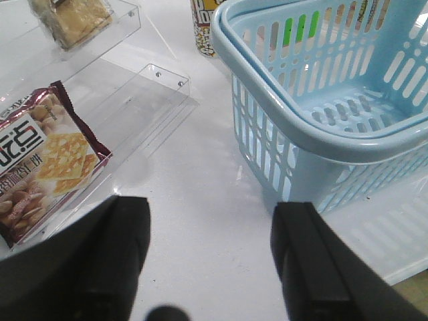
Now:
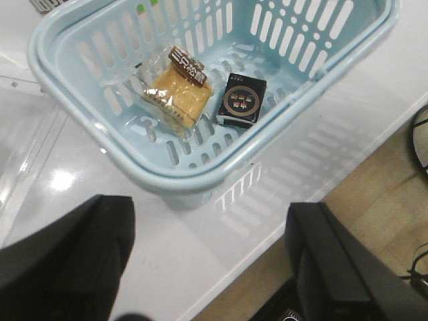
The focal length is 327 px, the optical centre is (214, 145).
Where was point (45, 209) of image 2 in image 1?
[153, 181]
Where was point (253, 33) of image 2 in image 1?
[386, 81]
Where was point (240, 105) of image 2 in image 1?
hidden
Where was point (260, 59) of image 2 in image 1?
[388, 106]
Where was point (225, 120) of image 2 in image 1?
hidden
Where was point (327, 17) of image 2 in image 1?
out of view
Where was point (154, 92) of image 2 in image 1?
hidden
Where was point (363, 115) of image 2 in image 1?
out of view
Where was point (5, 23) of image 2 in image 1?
[159, 33]
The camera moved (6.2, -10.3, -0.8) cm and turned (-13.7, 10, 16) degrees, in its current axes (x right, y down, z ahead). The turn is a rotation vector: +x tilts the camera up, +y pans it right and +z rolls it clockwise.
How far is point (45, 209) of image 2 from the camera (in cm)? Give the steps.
Match in image 1: (153, 181)
Lens distortion: small
Without the rotation = (153, 181) rotated by (13.7, -10, -16) degrees = (94, 128)
Parallax in y = 128 - 209 = -81 px
Pixels from centre = 128 - 145 = -17 px
Depth = (focal length · move down - pixels from centre · move ahead) / parallax = (327 · (-10.3) - (-17) · (-0.8)) / (-81) = (-3368.1 - 13.6) / (-81) = -3381.7 / (-81) = 41.7 cm
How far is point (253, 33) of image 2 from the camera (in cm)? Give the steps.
Match in image 1: (386, 81)
Lens distortion: small
Without the rotation = (386, 81) rotated by (13.7, -10, -16) degrees = (296, -37)
Parallax in y = -37 - 33 = -70 px
Pixels from centre = -37 - 145 = -182 px
Depth = (focal length · move down - pixels from centre · move ahead) / parallax = (327 · (-10.3) - (-182) · (-0.8)) / (-70) = (-3368.1 - 145.6) / (-70) = -3513.7 / (-70) = 50.2 cm
